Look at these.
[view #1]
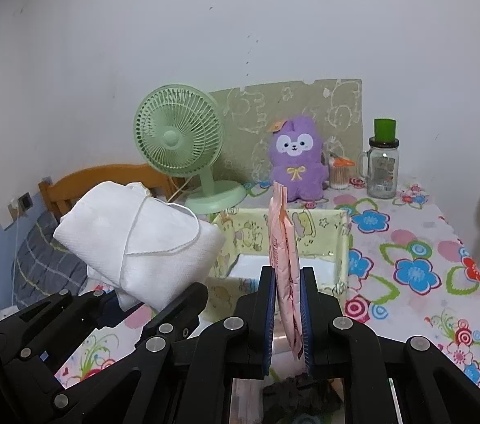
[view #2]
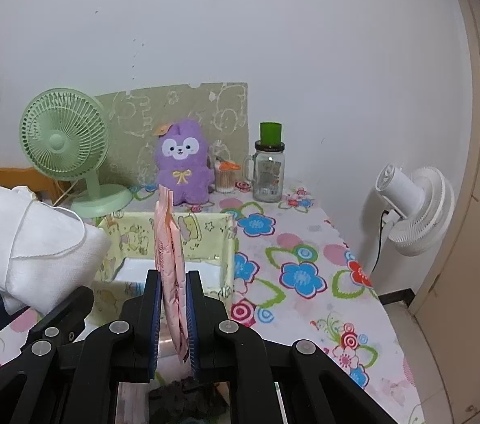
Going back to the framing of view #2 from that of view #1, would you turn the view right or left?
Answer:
right
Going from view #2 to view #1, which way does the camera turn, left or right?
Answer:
left
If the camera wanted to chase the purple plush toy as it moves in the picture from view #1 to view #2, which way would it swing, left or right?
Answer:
left
